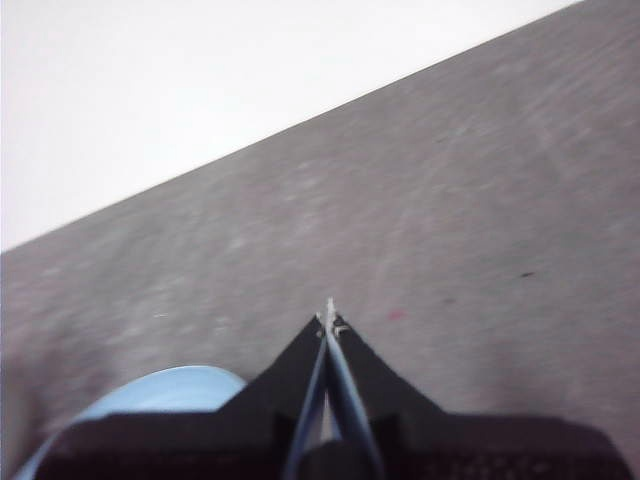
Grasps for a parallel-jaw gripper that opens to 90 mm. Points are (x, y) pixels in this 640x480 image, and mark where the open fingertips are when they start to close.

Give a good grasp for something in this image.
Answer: [[197, 428], [218, 359]]

